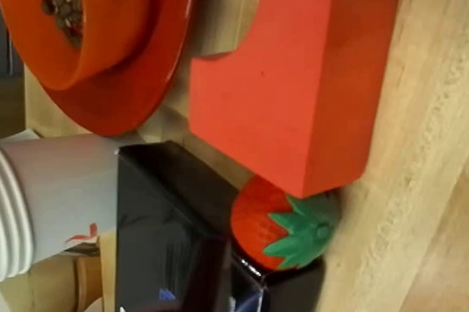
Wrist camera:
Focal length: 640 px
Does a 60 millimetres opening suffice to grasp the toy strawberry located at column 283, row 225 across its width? yes
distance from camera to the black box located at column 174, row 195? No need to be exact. Around 333 millimetres.
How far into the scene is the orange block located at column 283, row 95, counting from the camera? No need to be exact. Roughly 243 millimetres.
